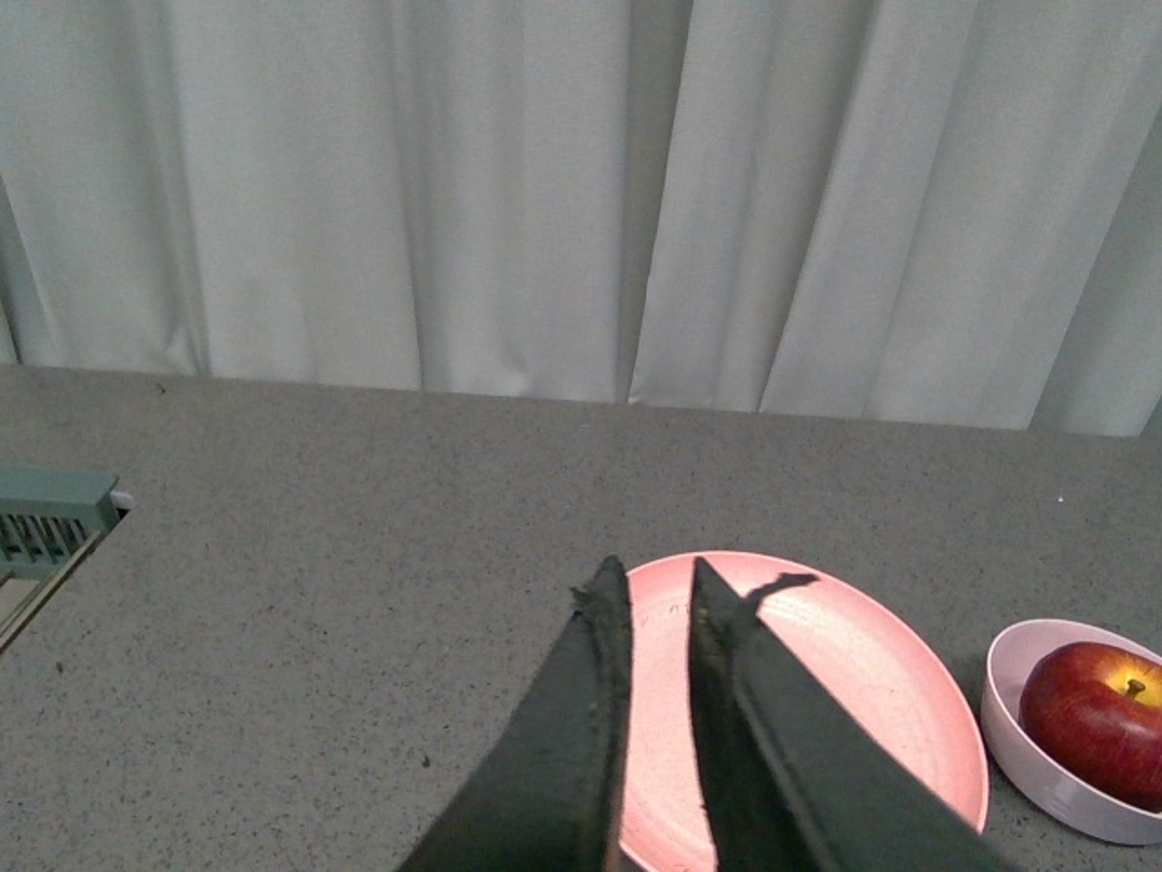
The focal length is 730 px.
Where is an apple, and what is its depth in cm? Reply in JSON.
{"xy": [1092, 698], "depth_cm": 35.8}
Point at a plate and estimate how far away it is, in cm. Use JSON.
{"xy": [877, 667], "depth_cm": 43.6}
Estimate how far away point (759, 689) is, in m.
0.073
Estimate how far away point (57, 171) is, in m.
0.605
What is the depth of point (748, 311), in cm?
66.0
